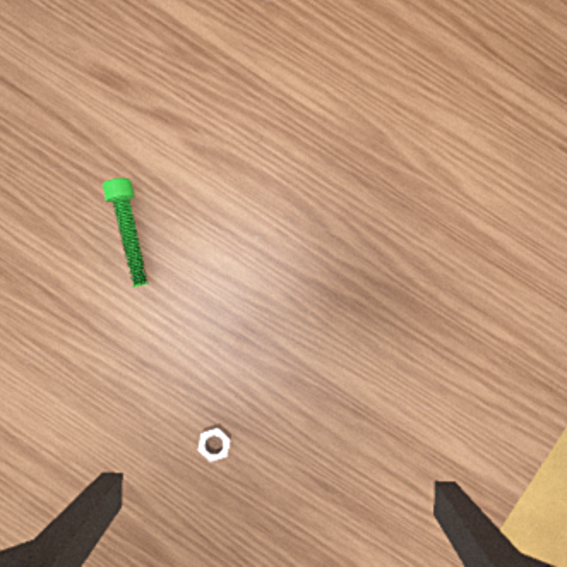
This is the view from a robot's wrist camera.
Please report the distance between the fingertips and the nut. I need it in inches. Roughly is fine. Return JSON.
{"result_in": 7}
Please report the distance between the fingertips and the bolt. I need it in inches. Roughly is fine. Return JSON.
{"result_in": 8}
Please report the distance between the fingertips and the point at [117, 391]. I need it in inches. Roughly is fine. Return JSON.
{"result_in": 8}
